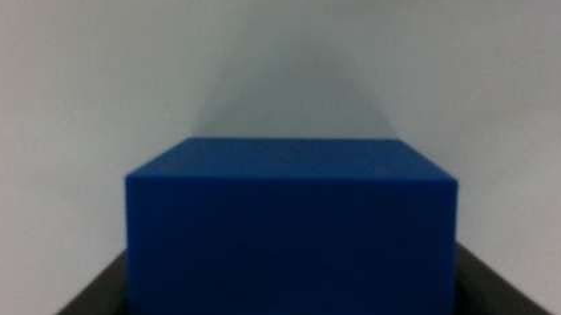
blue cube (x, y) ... [290, 261]
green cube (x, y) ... Can't see any green cube.
